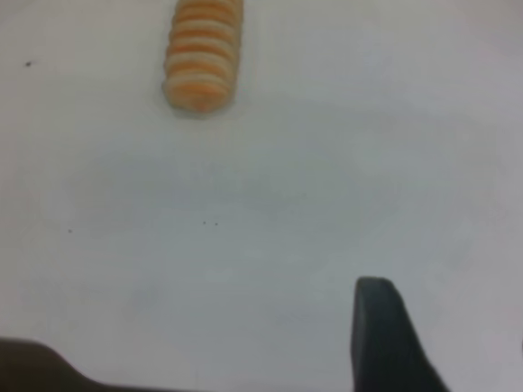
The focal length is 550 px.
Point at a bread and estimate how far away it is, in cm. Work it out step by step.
Location: (203, 53)
Edges: (169, 36), (239, 46)
Span in the image = √((239 - 169)² + (46 - 36)²) = 71 px
Real span ≈ 6.3 cm
Distance from the camera = focal length × real span / span in the image = 550 × 6.3 / 71 = 48.8 cm
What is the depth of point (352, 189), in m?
0.469
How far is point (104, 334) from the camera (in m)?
0.410
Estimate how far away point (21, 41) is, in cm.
52.3
